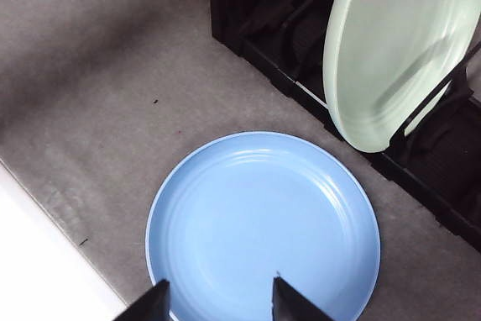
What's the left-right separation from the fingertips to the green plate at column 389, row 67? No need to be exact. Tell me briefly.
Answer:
From here, 15 centimetres right.
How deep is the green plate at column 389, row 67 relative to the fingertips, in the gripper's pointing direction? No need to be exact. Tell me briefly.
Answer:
Something like 25 centimetres.
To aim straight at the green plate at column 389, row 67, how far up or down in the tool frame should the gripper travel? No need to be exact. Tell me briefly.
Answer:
6 centimetres up in the wrist view.
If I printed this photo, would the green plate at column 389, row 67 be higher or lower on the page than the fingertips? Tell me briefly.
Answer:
The green plate at column 389, row 67 is higher in the photo.
